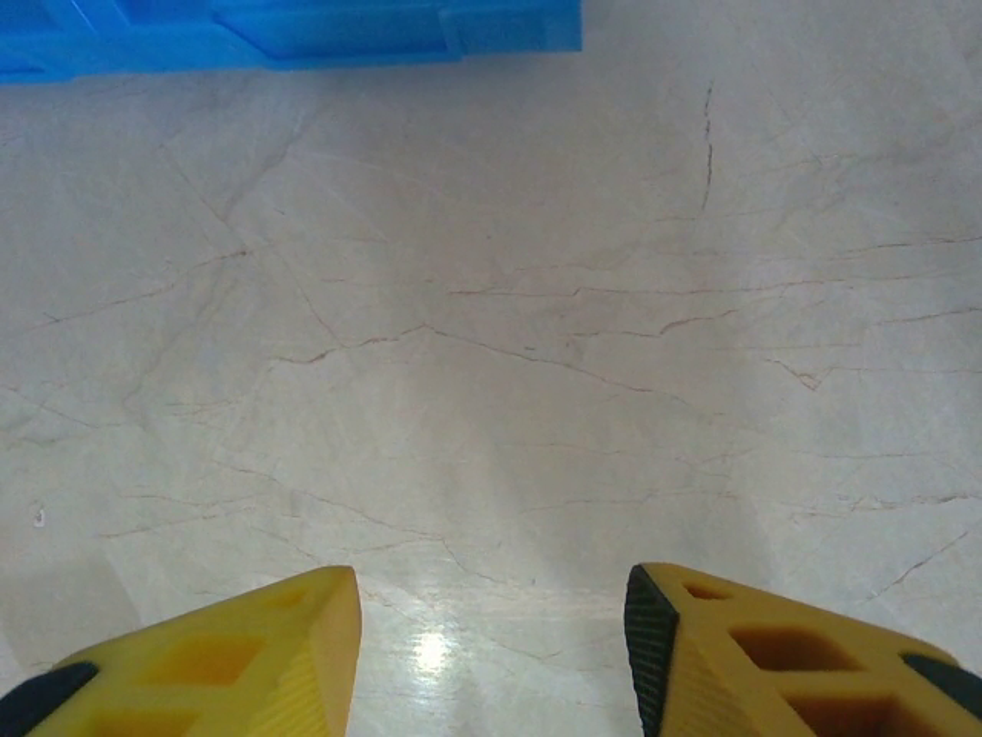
the blue tray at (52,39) horizontal offset from tool tip: 5.7 inches to the left
depth reading for the blue tray: 7.8 inches
